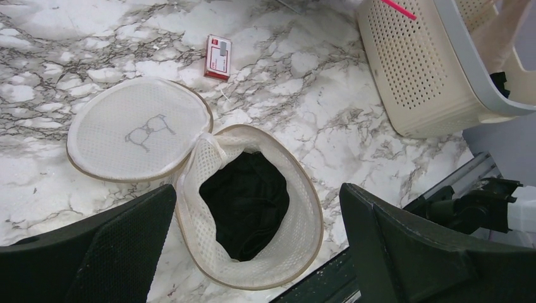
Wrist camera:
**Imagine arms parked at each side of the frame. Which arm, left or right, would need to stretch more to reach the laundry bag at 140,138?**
Right

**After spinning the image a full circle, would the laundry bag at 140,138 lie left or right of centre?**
Left

